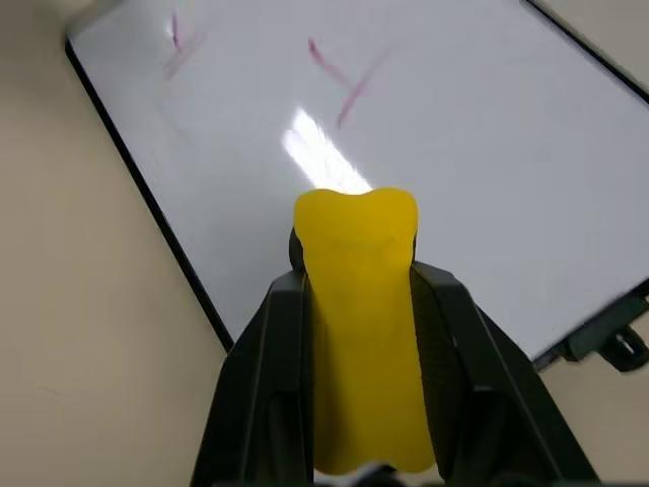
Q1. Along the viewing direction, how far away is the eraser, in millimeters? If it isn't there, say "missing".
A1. ~90 millimetres

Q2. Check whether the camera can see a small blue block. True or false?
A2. false

